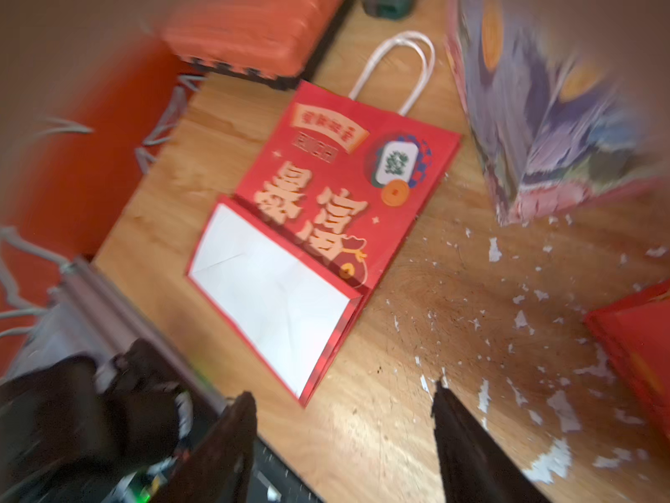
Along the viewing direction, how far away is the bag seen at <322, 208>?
About 0.303m from the camera.
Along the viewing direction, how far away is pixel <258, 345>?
About 0.288m from the camera.
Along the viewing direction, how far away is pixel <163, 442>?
About 0.257m from the camera.
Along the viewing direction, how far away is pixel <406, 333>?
About 0.240m from the camera.
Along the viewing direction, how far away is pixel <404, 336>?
About 0.240m from the camera.
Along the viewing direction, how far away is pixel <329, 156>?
About 0.319m from the camera.
